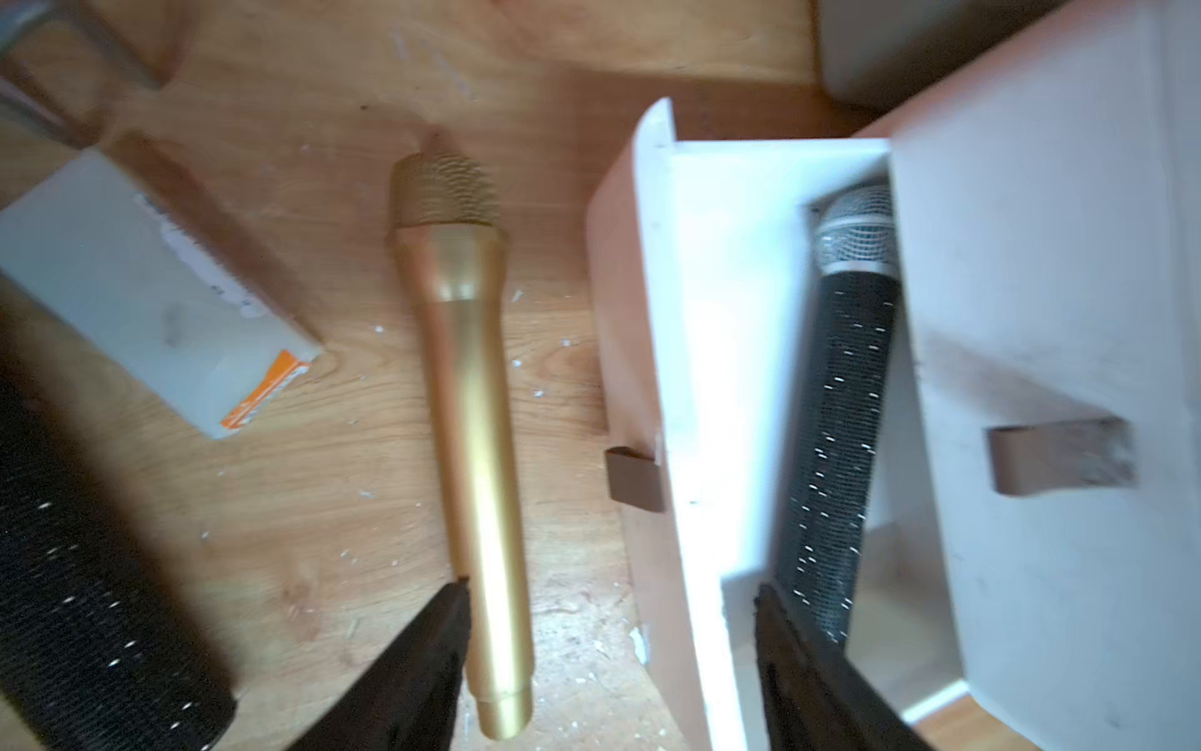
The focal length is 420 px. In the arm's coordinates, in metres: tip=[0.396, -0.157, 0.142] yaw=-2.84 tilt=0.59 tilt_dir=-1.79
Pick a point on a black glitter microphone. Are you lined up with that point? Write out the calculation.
Black glitter microphone: pixel (857, 236)
Where the gripper would land: (529, 480)
Error right in the picture: about 0.159 m
Error up in the picture: about 0.115 m
Picture right, in the arm's axes = (cos(yaw), sin(yaw)) = (cos(-2.84), sin(-2.84)) = (-0.955, -0.297)
Picture up, in the arm's axes = (-sin(yaw), cos(yaw)) = (0.297, -0.955)
Move = error right * picture right + error up * picture up = 0.159 * (-0.955, -0.297) + 0.115 * (0.297, -0.955) = (-0.118, -0.157) m
New position = tip + move = (0.396, -0.157) + (-0.118, -0.157) = (0.278, -0.314) m
Length of the move = sqrt((-0.118)^2 + (-0.157)^2) = 0.196 m
Lined up (within 0.02 m)? 0.196 >= 0.02, so no
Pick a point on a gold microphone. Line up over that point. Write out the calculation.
Gold microphone: pixel (452, 246)
Where the gripper would land: (529, 480)
Error right in the picture: about -0.035 m
Error up in the picture: about 0.096 m
Picture right, in the arm's axes = (cos(yaw), sin(yaw)) = (cos(-2.84), sin(-2.84)) = (-0.955, -0.297)
Picture up, in the arm's axes = (-sin(yaw), cos(yaw)) = (0.297, -0.955)
Move = error right * picture right + error up * picture up = -0.035 * (-0.955, -0.297) + 0.096 * (0.297, -0.955) = (0.062, -0.081) m
New position = tip + move = (0.396, -0.157) + (0.062, -0.081) = (0.458, -0.238) m
Length of the move = sqrt(0.062^2 + (-0.081)^2) = 0.102 m
Lined up to begin with (within 0.02 m)? 0.102 >= 0.02, so no
